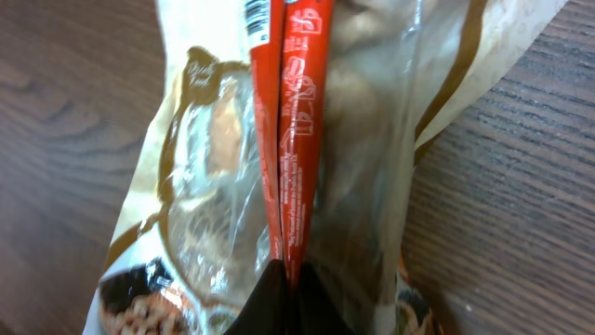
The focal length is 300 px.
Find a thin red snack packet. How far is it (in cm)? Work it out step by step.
Pixel: (309, 13)
Opposite edges: (279, 141), (319, 144)
Span in the image = √((319 - 279)² + (144 - 141)²) = 40 px
Actual span ≈ 1.2 cm
Distance from the camera = focal length × actual span / span in the image = 300 × 1.2 / 40 = 9.0 cm
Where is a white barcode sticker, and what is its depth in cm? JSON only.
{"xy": [263, 24], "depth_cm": 8.5}
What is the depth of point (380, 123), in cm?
10.9
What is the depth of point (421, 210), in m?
0.110
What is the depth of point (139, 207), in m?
0.128
